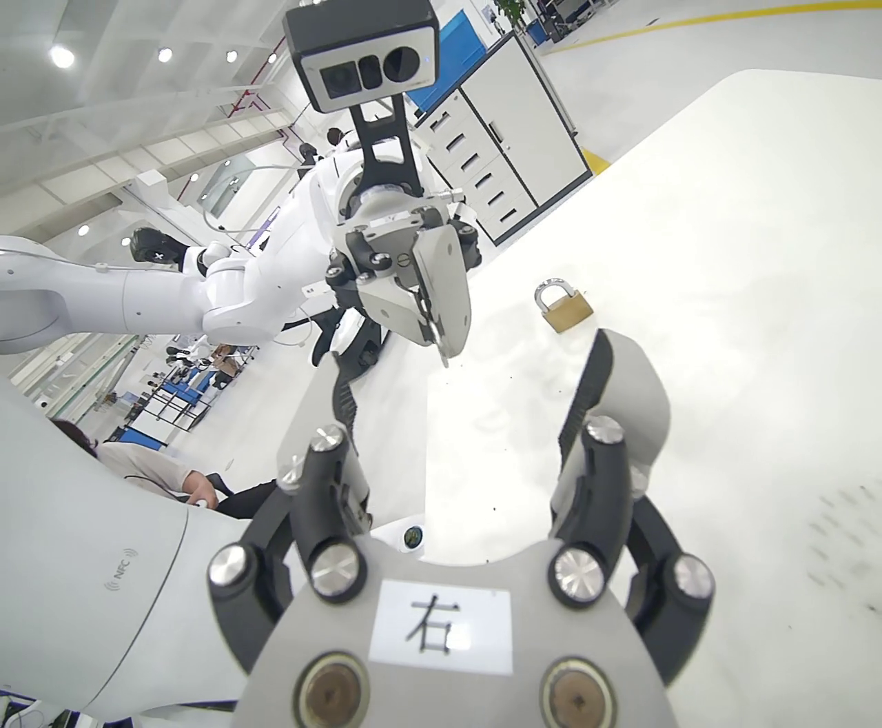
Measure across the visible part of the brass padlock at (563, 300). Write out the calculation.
Physical span ≈ 4.2 cm
Edges: (543, 316), (577, 291)
Span in pixels = √((577 - 543)² + (316 - 291)²) = 42 px
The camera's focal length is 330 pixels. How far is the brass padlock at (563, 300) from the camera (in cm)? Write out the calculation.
Depth = focal length · physical span / span in pixels = 330 · 4.2 / 42 = 33.0 cm
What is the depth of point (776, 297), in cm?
22.4
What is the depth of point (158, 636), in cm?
26.8
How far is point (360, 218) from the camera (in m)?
0.206
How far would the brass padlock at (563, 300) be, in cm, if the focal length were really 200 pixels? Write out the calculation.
Depth = focal length · physical span / span in pixels = 200 · 4.2 / 42 = 20.0 cm
